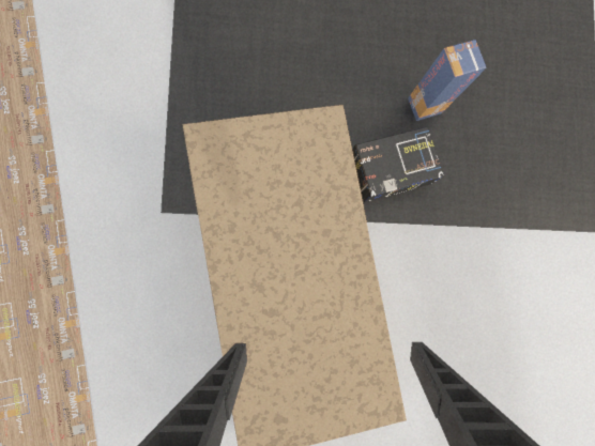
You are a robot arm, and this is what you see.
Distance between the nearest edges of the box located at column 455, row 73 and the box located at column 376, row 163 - 1.4 centimetres
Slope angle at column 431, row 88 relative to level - 90 degrees
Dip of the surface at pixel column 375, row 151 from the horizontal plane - 0 degrees
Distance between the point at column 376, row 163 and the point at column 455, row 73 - 7.1 centimetres
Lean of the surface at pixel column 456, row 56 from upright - 89 degrees
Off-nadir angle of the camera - 11 degrees
